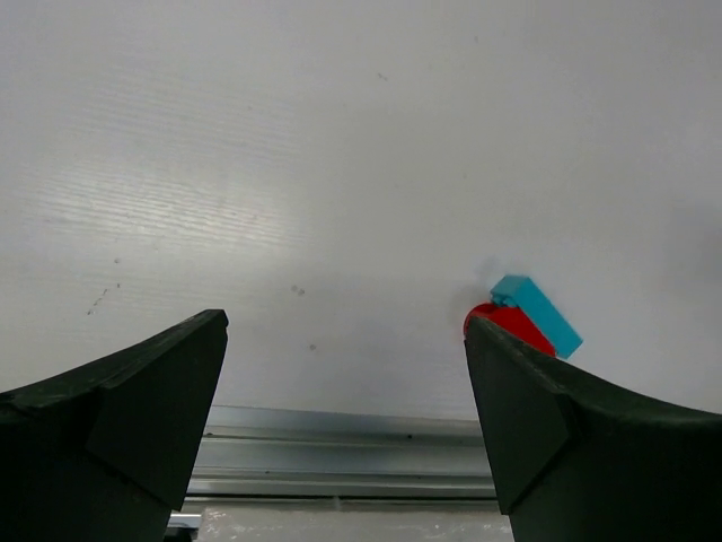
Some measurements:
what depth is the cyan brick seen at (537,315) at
30.4 centimeters.
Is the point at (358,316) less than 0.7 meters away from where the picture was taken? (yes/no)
Yes.
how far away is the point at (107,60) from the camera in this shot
27.8 centimeters.
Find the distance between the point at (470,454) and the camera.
33.9 centimeters.
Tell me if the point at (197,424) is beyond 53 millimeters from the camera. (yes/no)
Yes.
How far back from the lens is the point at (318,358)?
30.7 centimeters.
